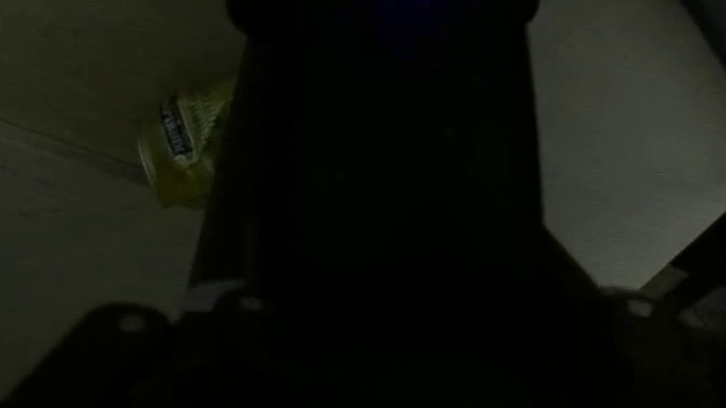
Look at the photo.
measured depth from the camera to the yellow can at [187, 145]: 416 mm
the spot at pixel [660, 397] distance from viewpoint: 101 mm
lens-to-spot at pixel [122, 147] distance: 463 mm
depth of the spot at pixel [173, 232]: 507 mm
